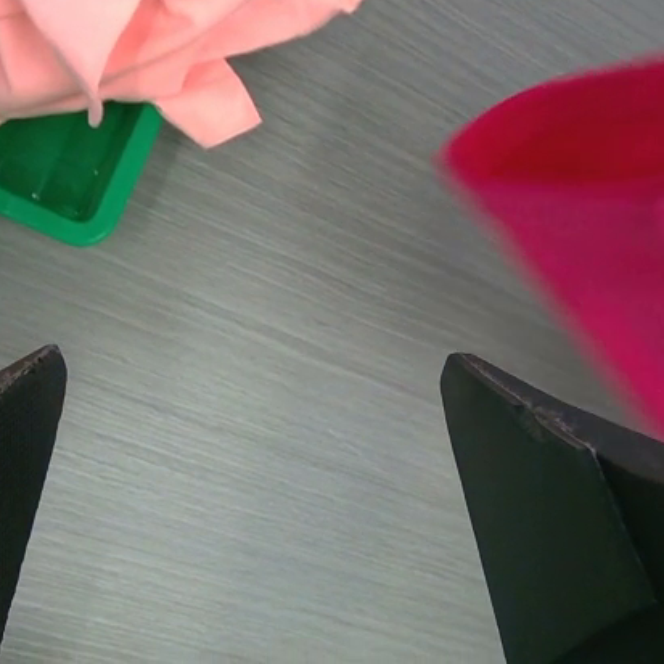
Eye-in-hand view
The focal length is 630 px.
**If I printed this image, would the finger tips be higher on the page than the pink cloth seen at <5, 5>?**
No.

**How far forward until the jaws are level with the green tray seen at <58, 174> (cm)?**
Approximately 20.0 cm.

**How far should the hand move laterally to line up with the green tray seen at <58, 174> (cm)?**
11.9 cm left to line up with the green tray seen at <58, 174>.

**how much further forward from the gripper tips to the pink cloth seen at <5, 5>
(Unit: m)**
0.177 m along the approach axis.

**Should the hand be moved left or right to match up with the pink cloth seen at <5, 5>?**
I'm going with left.

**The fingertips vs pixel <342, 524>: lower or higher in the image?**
The fingertips are higher in the image.

